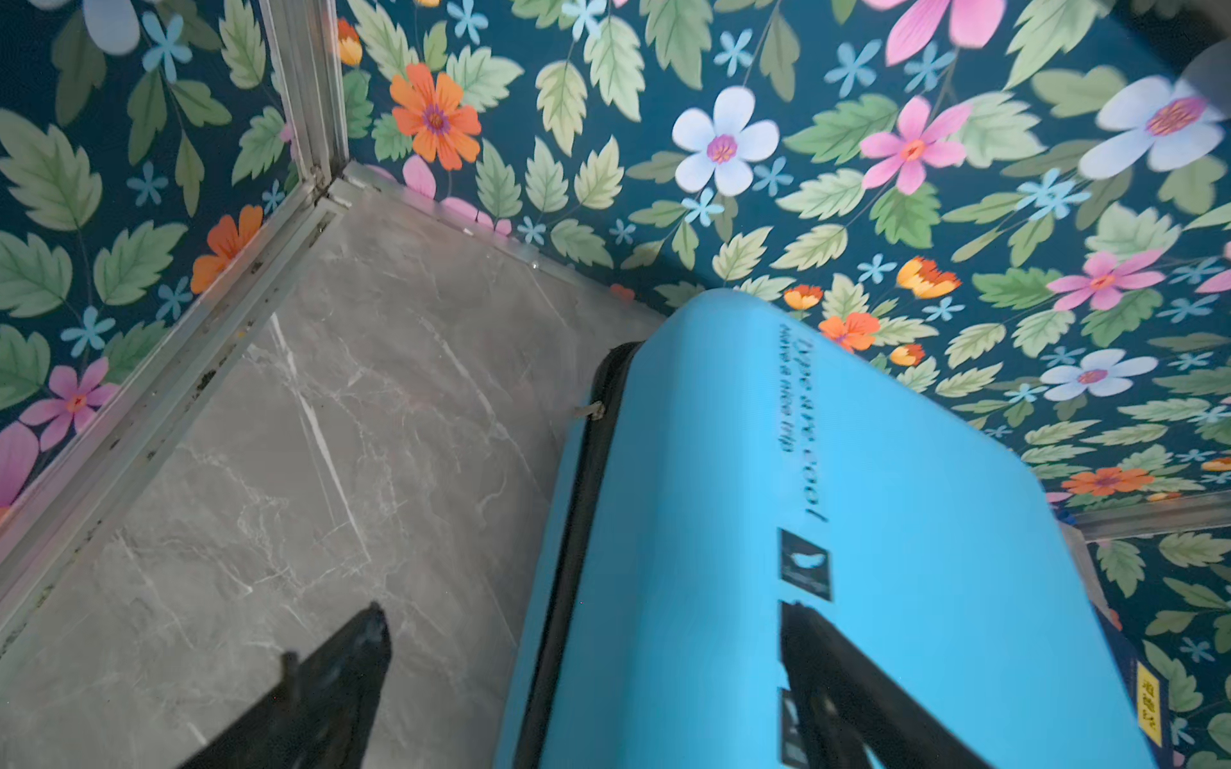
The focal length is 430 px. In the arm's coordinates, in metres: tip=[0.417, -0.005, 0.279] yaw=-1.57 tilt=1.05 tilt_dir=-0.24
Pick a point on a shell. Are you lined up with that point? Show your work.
Shell: pixel (933, 532)
Going straight down, the gripper lands at: (445, 655)
Gap right in the picture ≈ 0.203 m
Gap up in the picture ≈ 0.046 m
Picture right, in the arm's axes = (cos(yaw), sin(yaw)) = (cos(-1.57), sin(-1.57)) = (0.001, -1.000)
Picture up, in the arm's axes = (-sin(yaw), cos(yaw)) = (1.000, 0.001)
Move = gap right × picture right + gap up × picture up = 0.203 × (0.001, -1.000) + 0.046 × (1.000, 0.001) = (0.046, -0.203) m
Goal = tip + move = (0.417, -0.005) + (0.046, -0.203) = (0.463, -0.208) m
Length of the move = √(0.046² + (-0.203)²) = 0.208 m
Lined up (within 0.02 m)? 0.208 ≥ 0.02, so no
